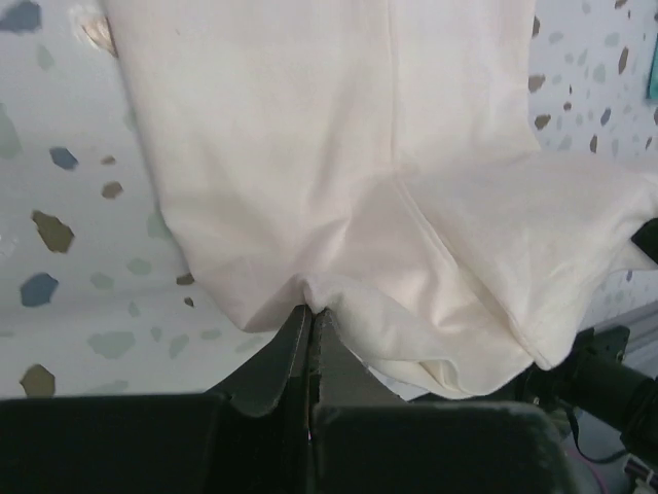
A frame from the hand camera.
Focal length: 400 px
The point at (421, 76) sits 232 mm from the camera.
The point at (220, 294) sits 195 mm from the camera.
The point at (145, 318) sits 193 mm from the camera.
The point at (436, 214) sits 208 mm from the camera.
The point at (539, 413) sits 34 mm from the camera.
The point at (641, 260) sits 191 mm from the camera.
